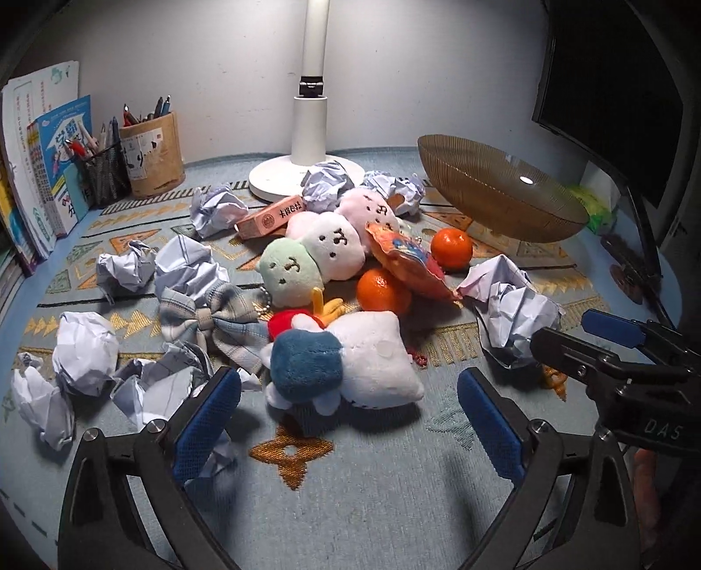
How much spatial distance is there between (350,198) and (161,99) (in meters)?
0.338

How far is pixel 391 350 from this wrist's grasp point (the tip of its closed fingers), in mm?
24

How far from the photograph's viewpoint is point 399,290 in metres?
0.167

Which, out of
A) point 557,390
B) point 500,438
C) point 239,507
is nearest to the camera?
point 500,438

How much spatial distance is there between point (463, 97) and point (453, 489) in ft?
1.787

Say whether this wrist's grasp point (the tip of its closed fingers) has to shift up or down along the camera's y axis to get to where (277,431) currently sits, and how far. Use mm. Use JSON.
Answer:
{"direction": "down", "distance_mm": 42}

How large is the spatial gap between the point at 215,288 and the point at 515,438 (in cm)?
17.2

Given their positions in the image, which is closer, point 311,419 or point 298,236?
point 311,419

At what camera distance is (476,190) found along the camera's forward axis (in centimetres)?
23.5

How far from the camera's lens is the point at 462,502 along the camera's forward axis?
10.5 cm

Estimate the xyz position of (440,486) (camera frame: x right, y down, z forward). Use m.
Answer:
(0.051, 0.106, 0.113)

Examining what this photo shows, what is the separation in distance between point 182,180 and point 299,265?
0.326 m

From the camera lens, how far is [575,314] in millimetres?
213

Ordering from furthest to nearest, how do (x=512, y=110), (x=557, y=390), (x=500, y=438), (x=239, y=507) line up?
(x=512, y=110) → (x=557, y=390) → (x=239, y=507) → (x=500, y=438)

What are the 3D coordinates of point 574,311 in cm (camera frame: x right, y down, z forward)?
(24.9, 2.1, 21.6)

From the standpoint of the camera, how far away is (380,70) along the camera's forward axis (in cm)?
31.8

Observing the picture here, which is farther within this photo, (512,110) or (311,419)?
(512,110)

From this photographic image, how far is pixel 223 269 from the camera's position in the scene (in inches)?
7.35

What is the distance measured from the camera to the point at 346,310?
19.6cm

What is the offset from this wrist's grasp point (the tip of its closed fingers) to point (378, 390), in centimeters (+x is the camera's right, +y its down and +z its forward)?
(1.6, 1.3, -0.6)

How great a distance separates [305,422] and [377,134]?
1.451 ft

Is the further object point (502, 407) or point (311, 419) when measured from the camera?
point (311, 419)

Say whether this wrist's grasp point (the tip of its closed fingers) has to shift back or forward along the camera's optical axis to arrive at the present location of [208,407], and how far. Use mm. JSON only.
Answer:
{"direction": "back", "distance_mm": 51}

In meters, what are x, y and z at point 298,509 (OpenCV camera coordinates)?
(-0.025, 0.109, 0.101)

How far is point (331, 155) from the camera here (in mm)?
384

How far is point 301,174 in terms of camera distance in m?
0.325
